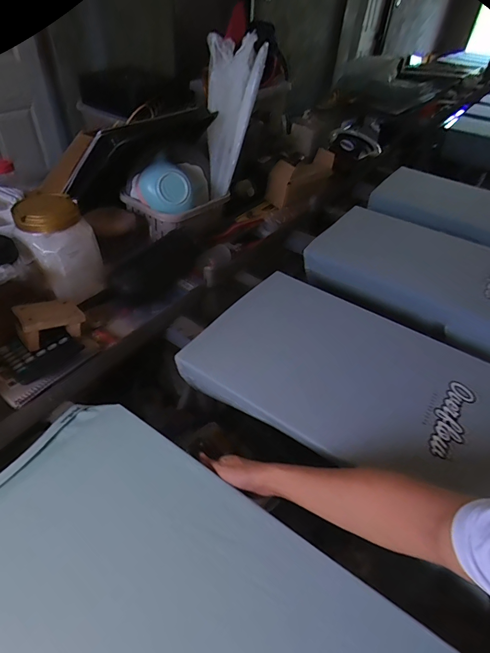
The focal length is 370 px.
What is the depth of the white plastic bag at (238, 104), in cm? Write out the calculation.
Endpoints: (217, 34), (217, 199)
Physical size ≈ 44.3 cm
Size in pixels = 199 - 34 = 165 px
Depth = focal length × physical size / size in pixels = 370 × 44.3 / 165 = 99.3 cm
